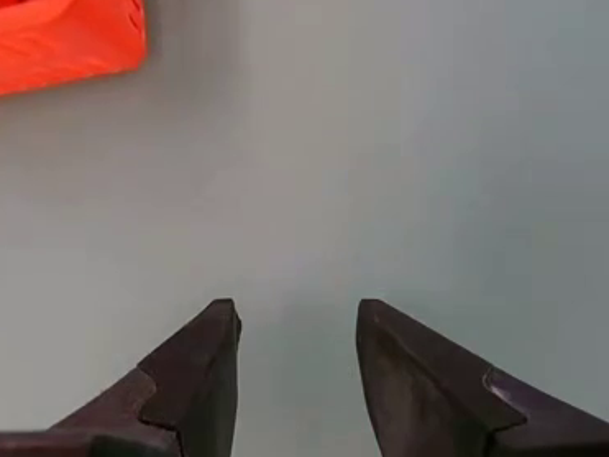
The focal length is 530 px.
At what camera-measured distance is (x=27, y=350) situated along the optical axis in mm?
146

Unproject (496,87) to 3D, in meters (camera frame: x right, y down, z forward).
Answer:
(0.046, -0.034, 0.135)

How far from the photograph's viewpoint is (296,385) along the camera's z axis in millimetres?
136

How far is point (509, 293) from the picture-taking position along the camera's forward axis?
132 mm

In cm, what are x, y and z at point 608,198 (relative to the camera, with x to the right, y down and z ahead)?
(7.0, -0.7, 13.0)

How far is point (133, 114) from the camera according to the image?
14.6cm

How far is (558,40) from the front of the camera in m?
0.134

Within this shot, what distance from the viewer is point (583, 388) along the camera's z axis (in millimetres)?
128

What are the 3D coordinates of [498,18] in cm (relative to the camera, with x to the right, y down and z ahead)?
(4.7, -5.1, 13.6)

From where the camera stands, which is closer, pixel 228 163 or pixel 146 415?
pixel 146 415

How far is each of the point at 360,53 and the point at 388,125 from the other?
0.80 inches

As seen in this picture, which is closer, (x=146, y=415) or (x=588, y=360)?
(x=146, y=415)

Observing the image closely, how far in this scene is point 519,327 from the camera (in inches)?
5.15

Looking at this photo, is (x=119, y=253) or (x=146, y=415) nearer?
(x=146, y=415)

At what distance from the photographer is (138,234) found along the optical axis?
5.67 inches

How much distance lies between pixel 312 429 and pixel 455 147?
0.079m

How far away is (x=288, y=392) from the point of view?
5.37 inches

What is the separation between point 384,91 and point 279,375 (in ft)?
0.254

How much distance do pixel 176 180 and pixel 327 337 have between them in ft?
0.191

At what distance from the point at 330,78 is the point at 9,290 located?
0.110 m

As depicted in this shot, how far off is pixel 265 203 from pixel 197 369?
7.2 cm
